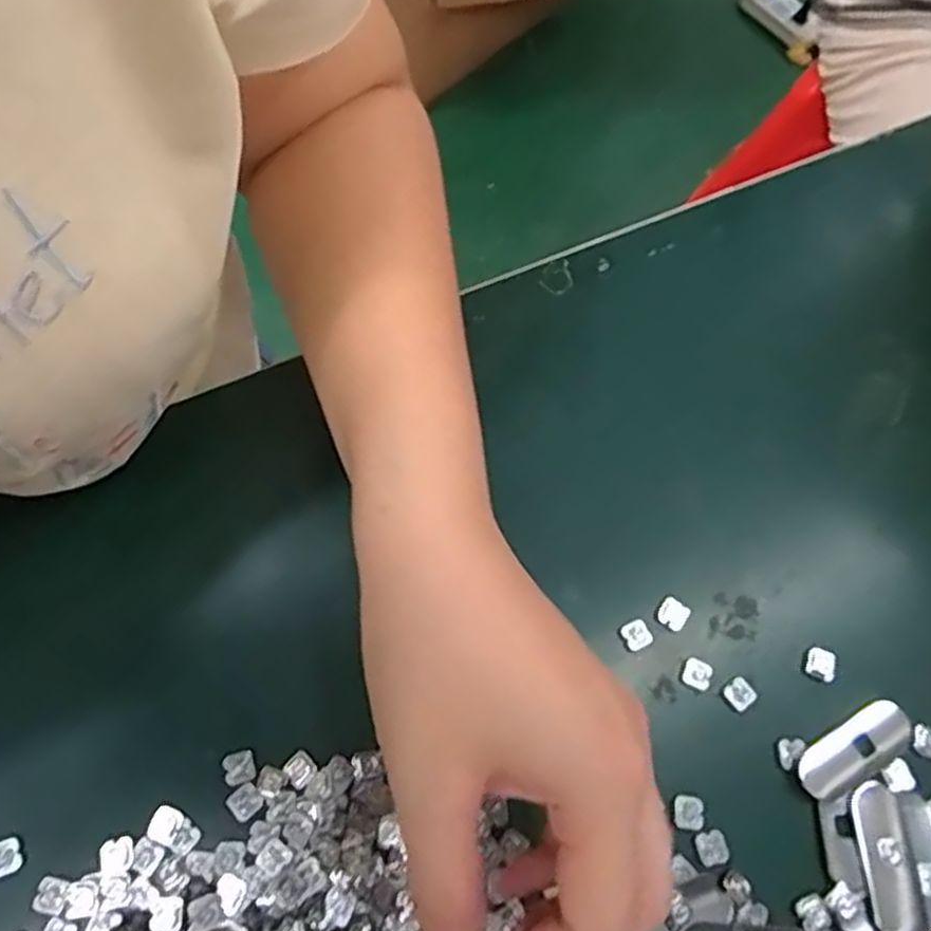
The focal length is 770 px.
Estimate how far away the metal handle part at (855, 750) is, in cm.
28.6
